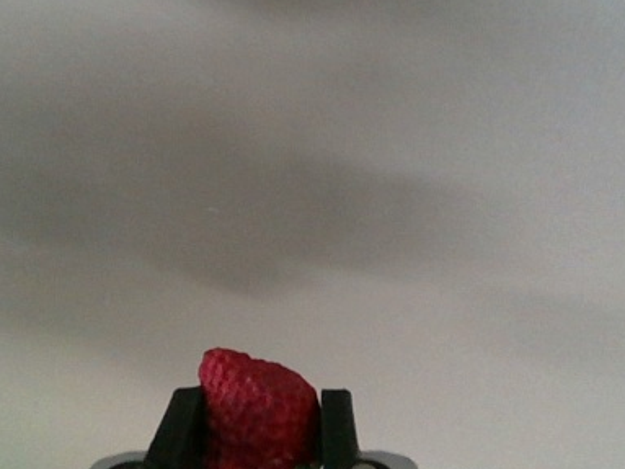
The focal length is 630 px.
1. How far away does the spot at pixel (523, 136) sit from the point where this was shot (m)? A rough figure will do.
approx. 0.21 metres
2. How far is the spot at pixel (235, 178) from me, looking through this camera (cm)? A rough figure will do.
approx. 23 centimetres
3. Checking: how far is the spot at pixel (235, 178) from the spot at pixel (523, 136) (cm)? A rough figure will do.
approx. 10 centimetres
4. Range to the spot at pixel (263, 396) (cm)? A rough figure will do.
approx. 15 centimetres
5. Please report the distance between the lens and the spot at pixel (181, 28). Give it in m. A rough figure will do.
approx. 0.20 metres
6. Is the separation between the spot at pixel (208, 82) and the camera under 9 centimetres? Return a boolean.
false
